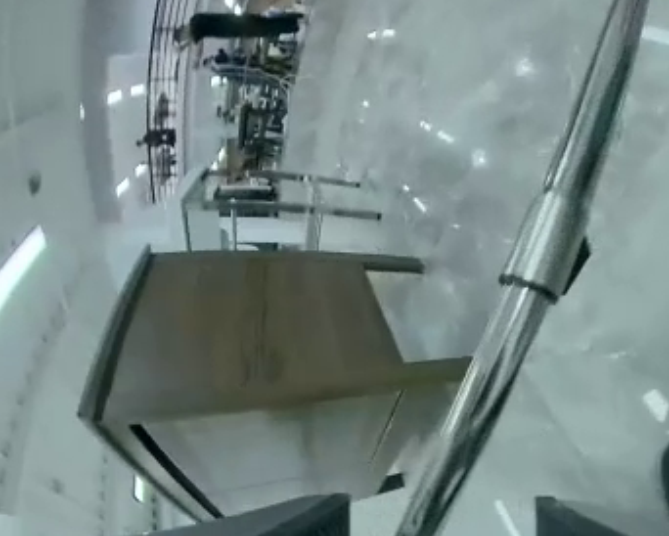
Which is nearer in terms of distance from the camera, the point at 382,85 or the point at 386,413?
the point at 386,413

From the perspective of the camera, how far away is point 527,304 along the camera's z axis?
0.133 metres

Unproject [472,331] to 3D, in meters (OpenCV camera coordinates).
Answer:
(0.305, 0.134, 0.607)

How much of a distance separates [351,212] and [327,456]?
91.3cm

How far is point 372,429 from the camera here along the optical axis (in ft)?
1.903

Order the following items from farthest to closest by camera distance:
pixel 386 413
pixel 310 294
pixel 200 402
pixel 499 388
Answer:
pixel 310 294, pixel 386 413, pixel 200 402, pixel 499 388

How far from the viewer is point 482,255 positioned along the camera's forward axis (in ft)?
1.978

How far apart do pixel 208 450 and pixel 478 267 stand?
0.666 metres

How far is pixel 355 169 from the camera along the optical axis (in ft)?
5.508

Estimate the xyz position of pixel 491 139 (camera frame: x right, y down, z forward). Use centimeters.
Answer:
(32.3, -30.4, 60.6)

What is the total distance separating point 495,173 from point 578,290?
0.328 m

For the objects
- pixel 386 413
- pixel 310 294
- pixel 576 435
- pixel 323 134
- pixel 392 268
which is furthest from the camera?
pixel 323 134

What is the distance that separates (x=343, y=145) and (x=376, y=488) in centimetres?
192.4

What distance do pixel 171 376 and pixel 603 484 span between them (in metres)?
0.720

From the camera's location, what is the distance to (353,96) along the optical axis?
189.4 cm

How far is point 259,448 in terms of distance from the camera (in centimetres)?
52.9

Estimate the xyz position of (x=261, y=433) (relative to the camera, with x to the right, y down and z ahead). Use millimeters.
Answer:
(-149, 287, 500)

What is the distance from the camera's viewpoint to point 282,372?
0.512 m

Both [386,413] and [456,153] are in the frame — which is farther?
[456,153]

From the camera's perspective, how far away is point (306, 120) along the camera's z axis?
137.30 inches

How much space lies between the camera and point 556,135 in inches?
16.97

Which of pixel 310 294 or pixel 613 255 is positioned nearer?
pixel 613 255

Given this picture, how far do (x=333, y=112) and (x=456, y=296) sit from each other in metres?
2.222
